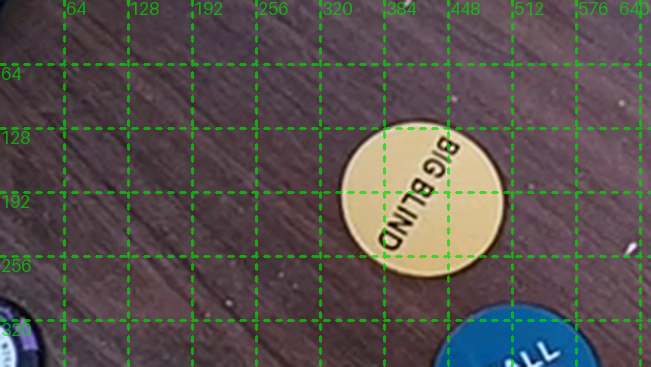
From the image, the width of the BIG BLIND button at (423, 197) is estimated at 48 millimeters.
